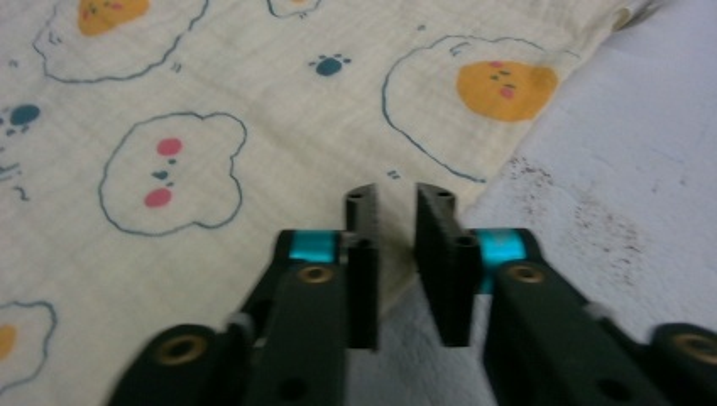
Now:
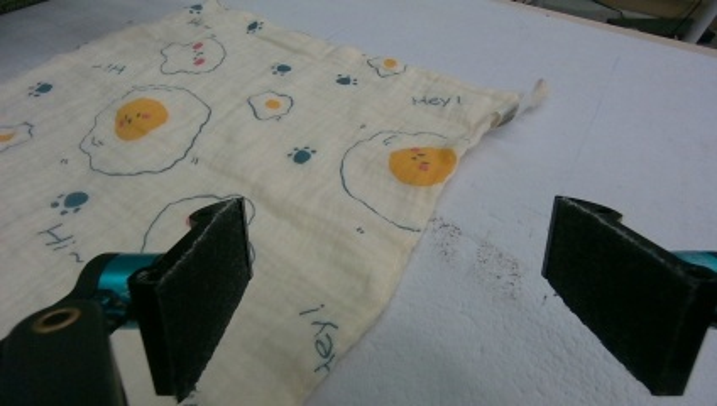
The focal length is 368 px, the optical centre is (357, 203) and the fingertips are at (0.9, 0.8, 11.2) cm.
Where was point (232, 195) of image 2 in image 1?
[218, 114]
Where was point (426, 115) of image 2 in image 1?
[512, 13]
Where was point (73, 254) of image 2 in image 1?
[17, 189]
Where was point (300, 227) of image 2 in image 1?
[307, 163]
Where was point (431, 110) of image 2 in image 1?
[520, 5]
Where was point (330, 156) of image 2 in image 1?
[371, 69]
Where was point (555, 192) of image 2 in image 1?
[698, 126]
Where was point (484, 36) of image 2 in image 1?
out of view
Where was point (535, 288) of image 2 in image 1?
[662, 270]
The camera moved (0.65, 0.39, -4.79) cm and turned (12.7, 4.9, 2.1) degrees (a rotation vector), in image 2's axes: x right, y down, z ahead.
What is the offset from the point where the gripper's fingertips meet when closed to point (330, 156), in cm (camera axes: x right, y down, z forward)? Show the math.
Match in image 1: (371, 69)
Lens distortion: small
Without the rotation = (371, 69) rotated by (-12.7, -4.9, -2.1) degrees = (336, 156)
Shift in x = 336 - 330 = 6 px, too small to triangulate
Estimated depth ~ 20.6 cm
Right of the camera = (x - centre x) * depth / focal length = (330 - 357) * 20.6 / 368 = -1.5 cm
Down from the camera = (y - centre y) * depth / focal length = (156 - 203) * 20.6 / 368 = -2.6 cm
Offset = (right, down, depth) - fingertips = (-1.5, -2.6, 20.6) - (0.9, 0.8, 11.2) = (-2.4, -3.4, 9.4) cm
If I closed now, would that point be between the fingertips? no
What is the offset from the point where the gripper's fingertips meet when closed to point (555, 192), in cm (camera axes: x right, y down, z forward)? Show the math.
Match in image 1: (698, 126)
Lens distortion: small
Without the rotation = (698, 126) rotated by (-12.7, -4.9, -2.1) degrees = (636, 200)
Shift in x = 636 - 555 = 81 px
Pixels from centre = 636 - 357 = 279 px
Depth = (focal length * move right - pixels from centre * move ahead) / shift = (368 * 0.65 - 279 * (-4.79)) / 81 = (239.2 - (-1336.41)) / 81 = 1575.61 / 81 = 19.5 cm
Right of the camera = (x - centre x) * depth / focal length = (555 - 357) * 19.5 / 368 = 10.5 cm
Down from the camera = (y - centre y) * depth / focal length = (192 - 203) * 19.5 / 368 = -0.6 cm
Offset = (right, down, depth) - fingertips = (10.5, -0.6, 19.5) - (0.9, 0.8, 11.2) = (9.6, -1.4, 8.3) cm
If I closed now, would that point be between the fingertips? no
